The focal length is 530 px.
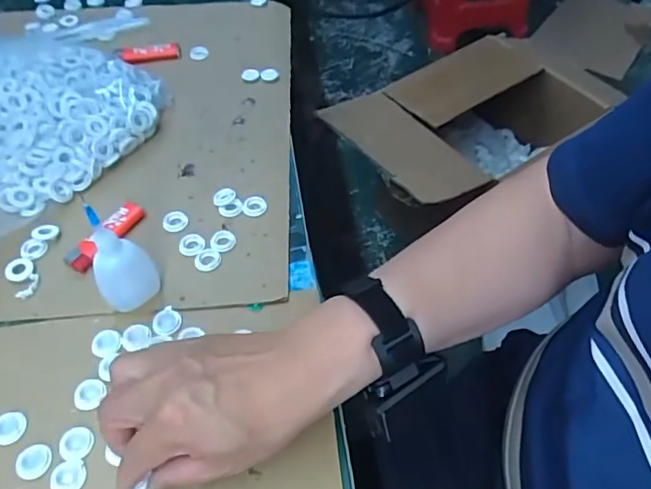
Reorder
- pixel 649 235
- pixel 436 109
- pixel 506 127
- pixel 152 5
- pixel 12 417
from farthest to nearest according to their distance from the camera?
1. pixel 506 127
2. pixel 436 109
3. pixel 152 5
4. pixel 12 417
5. pixel 649 235

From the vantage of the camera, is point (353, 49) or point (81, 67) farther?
point (353, 49)

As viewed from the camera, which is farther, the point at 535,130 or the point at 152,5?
the point at 535,130

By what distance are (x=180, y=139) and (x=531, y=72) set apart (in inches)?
34.37

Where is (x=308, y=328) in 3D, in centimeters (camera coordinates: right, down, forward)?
(-1.1, 5.6, 35.4)

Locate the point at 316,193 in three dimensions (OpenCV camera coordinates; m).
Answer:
(-0.025, -0.141, 1.483)

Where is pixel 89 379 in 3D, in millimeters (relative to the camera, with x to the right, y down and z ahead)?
(-180, 103, 411)

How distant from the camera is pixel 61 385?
1.377 ft

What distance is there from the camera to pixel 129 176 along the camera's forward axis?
1.817ft

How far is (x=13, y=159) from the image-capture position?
1.767 feet

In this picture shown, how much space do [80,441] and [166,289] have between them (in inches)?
5.27

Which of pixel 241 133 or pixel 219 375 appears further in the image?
pixel 241 133

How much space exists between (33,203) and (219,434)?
340mm

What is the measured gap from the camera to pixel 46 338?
1.460 feet

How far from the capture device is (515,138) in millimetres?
1321

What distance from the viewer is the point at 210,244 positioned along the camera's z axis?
0.490 m

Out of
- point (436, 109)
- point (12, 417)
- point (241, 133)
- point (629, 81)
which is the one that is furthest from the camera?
point (629, 81)

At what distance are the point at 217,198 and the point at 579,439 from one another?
0.368 meters

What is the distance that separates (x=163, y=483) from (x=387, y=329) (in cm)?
17.7

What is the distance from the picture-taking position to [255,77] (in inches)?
25.46

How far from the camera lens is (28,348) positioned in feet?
1.450

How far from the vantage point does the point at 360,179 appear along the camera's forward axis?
150.3 cm

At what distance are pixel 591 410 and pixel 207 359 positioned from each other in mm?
239
